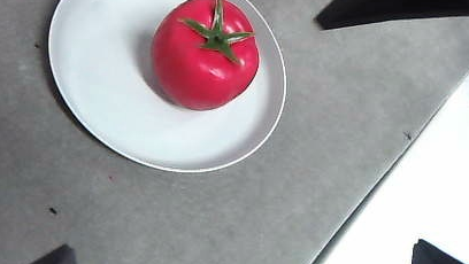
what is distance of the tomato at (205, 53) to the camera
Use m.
0.364
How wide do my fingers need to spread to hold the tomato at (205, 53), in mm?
79
